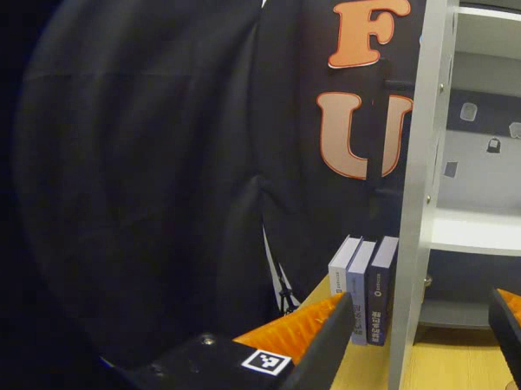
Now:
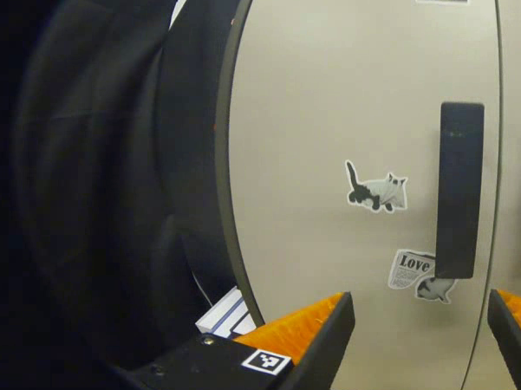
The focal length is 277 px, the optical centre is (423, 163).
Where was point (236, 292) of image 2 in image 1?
[351, 242]
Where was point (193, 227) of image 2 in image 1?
[277, 191]
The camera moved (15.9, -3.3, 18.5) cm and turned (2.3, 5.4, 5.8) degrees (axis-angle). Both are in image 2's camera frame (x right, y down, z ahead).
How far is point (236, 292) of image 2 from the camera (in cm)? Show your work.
Match in image 1: (351, 242)
Lens distortion: too large to triangulate
Depth by eye ~ 38.1 cm
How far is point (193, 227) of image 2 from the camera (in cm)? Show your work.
Match in image 1: (277, 191)
Lens distortion: too large to triangulate
Depth by eye ~ 64.5 cm
